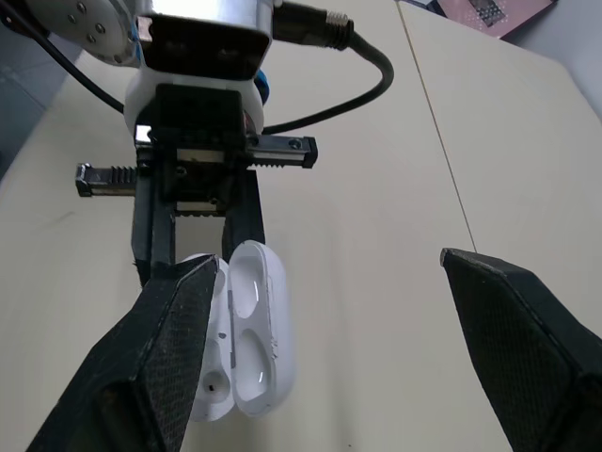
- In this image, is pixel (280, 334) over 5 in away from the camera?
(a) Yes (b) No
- b
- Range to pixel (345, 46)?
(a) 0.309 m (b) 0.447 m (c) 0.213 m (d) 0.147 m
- d
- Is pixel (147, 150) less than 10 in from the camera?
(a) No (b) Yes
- b
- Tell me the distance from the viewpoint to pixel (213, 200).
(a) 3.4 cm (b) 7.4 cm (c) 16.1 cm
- c
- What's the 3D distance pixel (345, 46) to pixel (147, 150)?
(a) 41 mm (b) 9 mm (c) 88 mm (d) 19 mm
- c
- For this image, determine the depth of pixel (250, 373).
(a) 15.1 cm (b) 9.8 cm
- b
